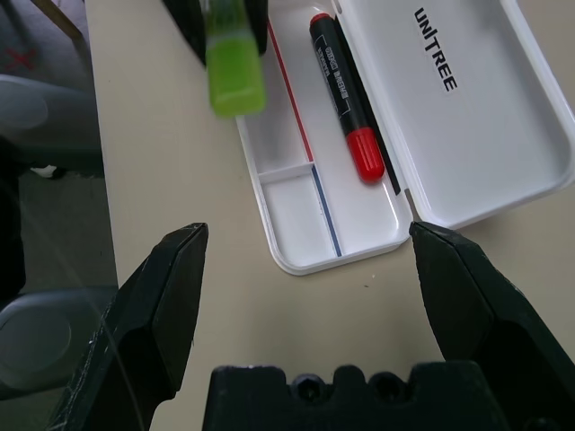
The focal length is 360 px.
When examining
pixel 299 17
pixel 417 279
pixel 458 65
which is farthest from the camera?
pixel 299 17

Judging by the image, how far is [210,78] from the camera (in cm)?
16.0

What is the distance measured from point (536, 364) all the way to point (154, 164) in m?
0.211

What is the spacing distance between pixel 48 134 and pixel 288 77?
0.929 ft

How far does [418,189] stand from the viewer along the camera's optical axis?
0.206 meters

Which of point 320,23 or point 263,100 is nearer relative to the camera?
point 263,100

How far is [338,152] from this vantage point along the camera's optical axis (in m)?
0.224

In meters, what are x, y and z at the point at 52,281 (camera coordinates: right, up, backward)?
(-0.655, -0.189, -0.998)

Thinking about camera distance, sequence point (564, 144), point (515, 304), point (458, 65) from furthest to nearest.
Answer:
point (458, 65) > point (564, 144) > point (515, 304)

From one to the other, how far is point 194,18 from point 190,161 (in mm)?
85

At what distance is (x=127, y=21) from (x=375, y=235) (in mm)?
226

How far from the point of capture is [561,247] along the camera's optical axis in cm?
21.6

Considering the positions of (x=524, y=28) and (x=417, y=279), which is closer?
(x=524, y=28)

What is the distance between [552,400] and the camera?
0.212ft

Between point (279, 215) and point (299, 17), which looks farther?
point (299, 17)

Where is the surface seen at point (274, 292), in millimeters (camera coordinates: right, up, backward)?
(-5, -45, -205)

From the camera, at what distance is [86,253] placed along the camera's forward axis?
1.017 meters

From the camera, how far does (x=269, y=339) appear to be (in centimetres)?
19.8

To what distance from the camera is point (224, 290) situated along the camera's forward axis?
204 mm

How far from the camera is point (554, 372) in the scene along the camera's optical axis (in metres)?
0.064

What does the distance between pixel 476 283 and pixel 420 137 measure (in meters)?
0.141

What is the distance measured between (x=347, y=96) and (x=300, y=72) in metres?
0.040

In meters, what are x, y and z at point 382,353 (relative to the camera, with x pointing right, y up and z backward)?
(0.056, -0.078, -0.198)
